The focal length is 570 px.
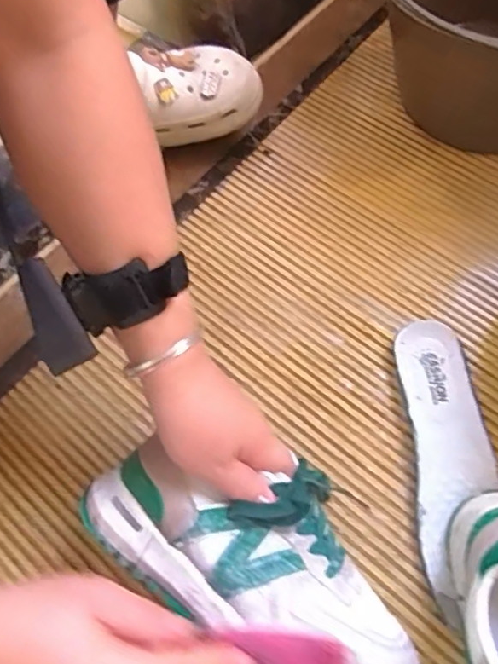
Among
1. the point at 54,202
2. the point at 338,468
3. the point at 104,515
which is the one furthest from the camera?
the point at 338,468

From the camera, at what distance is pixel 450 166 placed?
56.8cm

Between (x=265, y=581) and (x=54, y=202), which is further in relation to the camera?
(x=265, y=581)

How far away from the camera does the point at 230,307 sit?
0.544 meters

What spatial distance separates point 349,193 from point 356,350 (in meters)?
0.178

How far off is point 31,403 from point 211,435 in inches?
9.28

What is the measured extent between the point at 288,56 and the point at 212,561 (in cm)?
55.6

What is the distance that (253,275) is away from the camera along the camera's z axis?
0.559 m

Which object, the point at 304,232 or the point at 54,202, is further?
the point at 304,232

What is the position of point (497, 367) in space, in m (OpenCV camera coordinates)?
(0.222, 0.029, 0.490)

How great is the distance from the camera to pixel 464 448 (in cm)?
45.8

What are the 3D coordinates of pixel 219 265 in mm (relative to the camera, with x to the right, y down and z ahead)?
(-26, -70, 565)

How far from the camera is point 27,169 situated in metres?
0.326

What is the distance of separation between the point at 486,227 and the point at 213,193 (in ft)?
0.934

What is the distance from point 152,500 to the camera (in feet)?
1.330

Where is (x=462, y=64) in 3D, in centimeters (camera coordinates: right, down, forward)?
(20.4, -25.5, 49.8)

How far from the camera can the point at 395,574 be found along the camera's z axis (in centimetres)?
44.3

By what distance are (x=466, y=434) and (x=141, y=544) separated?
0.260m

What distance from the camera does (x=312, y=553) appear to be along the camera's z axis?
1.275ft

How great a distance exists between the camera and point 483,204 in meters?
0.550

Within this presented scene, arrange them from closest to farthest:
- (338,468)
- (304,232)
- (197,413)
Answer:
(197,413) → (338,468) → (304,232)

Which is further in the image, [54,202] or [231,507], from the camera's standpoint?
[231,507]

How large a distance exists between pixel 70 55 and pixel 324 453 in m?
0.349
